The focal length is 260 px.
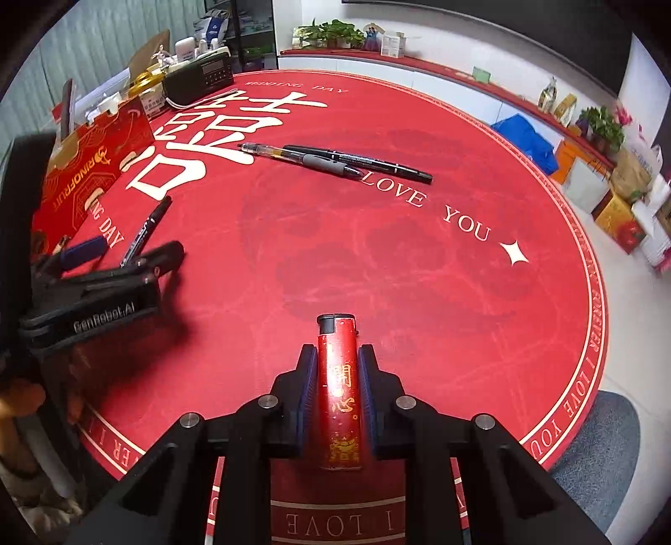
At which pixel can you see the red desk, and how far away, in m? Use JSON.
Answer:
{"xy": [420, 273], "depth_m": 0.155}

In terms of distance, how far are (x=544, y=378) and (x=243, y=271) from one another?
8.14 inches

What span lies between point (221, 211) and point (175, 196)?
6.8cm

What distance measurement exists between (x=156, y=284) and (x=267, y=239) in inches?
3.29

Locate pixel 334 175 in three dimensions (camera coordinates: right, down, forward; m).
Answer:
(-0.003, -0.095, 0.205)

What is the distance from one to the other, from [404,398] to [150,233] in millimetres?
223

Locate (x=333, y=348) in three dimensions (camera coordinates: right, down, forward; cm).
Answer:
(-0.2, 2.9, 12.0)

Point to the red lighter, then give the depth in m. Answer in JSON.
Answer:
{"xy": [339, 403], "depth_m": 0.106}

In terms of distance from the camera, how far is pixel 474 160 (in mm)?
232

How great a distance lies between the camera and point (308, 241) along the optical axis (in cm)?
16.7

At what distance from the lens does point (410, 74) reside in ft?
3.648

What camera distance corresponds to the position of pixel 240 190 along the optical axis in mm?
196

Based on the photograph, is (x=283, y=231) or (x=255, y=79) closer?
(x=283, y=231)

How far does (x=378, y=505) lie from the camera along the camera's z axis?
90 millimetres

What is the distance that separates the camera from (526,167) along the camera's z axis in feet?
0.794

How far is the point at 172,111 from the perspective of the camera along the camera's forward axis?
35.3 centimetres

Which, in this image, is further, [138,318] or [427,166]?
[427,166]

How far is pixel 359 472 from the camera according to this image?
0.326 feet
